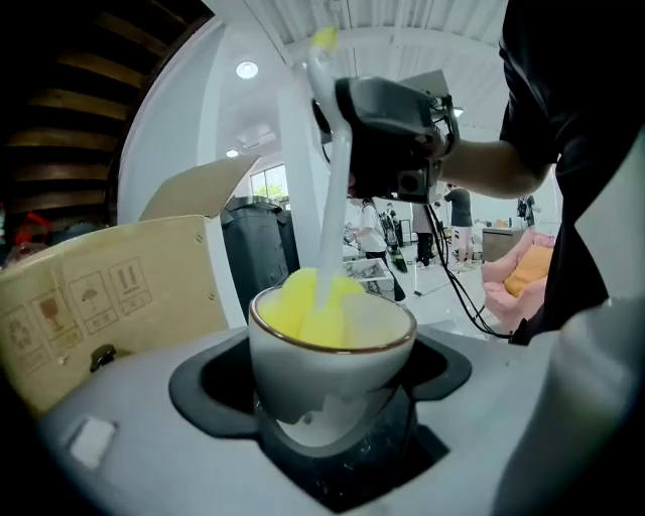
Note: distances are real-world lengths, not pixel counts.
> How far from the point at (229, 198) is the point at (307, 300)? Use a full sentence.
The Euclidean distance from the point at (307, 300) to the point at (229, 198) measures 32.8 cm.
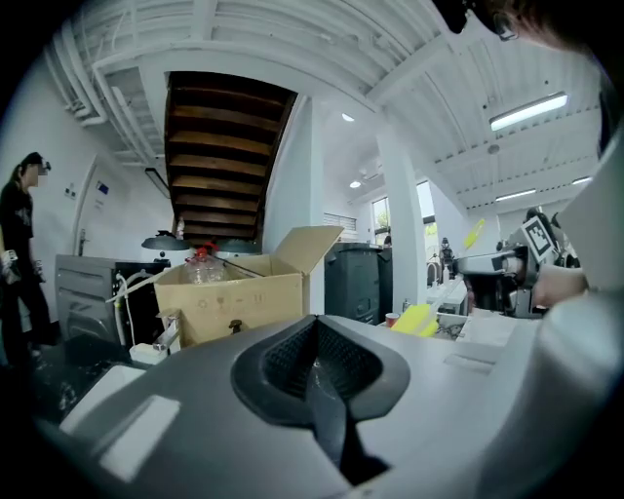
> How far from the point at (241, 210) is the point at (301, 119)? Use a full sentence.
The Euclidean distance from the point at (301, 119) to the point at (241, 210) measures 137.8 cm.
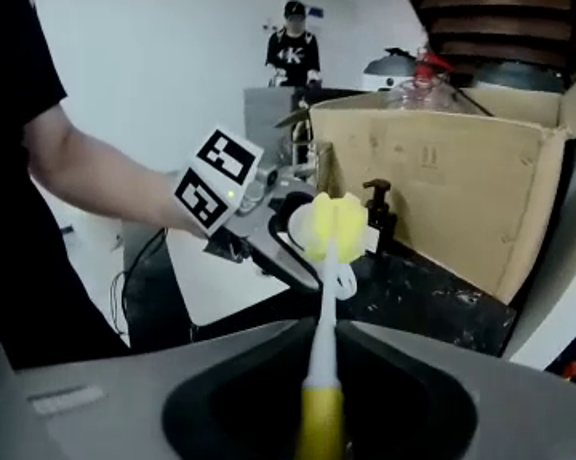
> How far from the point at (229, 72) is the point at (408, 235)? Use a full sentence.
The Euclidean distance from the point at (408, 235) to the point at (229, 72) measures 239.3 cm.
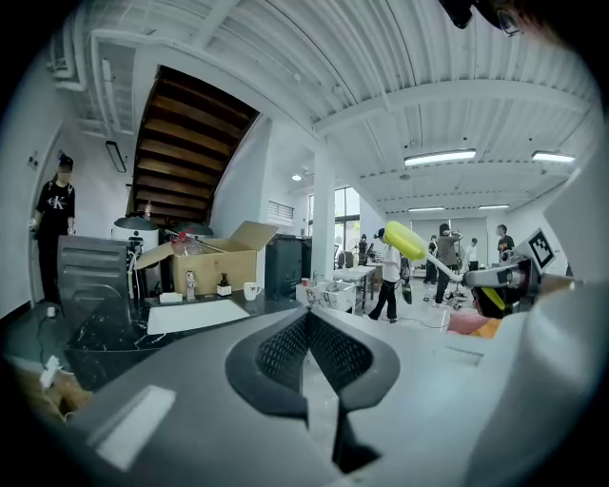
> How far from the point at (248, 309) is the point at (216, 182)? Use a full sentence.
The Euclidean distance from the point at (216, 182) to the point at (248, 309) measures 207.2 cm.
